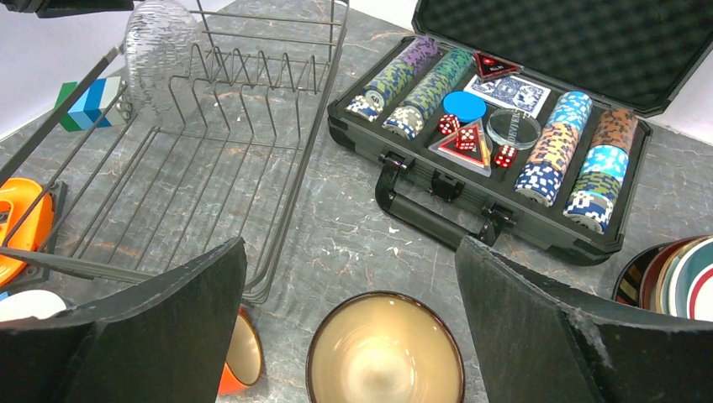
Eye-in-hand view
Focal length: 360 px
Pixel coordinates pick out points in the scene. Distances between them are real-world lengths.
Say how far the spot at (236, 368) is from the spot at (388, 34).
roughly 55.1cm
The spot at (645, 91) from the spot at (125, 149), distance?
roughly 65.2cm
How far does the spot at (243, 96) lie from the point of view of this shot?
roughly 52.9cm
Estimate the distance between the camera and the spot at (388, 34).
roughly 61.5cm
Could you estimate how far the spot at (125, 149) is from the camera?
roughly 47.3cm
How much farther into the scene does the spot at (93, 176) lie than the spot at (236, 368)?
roughly 12.3cm
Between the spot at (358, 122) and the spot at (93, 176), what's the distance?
roughly 31.3cm
